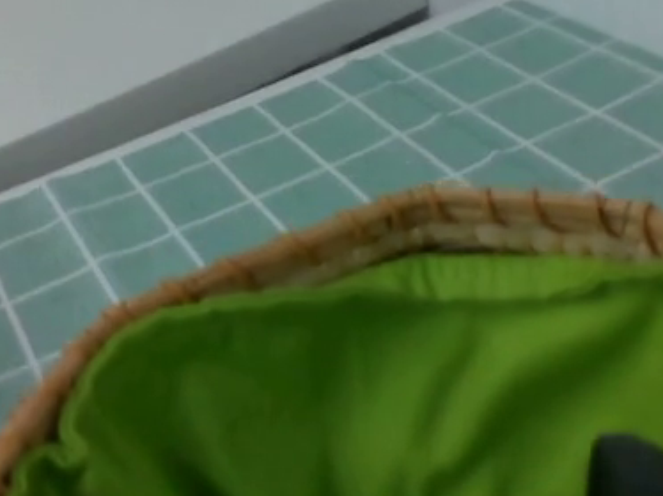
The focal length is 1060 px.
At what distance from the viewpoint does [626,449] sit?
0.11m

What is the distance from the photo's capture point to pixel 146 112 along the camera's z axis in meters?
0.50

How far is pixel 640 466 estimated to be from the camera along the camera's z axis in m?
0.10

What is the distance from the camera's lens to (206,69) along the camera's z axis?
0.51 metres

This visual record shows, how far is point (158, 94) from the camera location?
0.50 m

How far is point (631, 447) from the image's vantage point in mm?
111
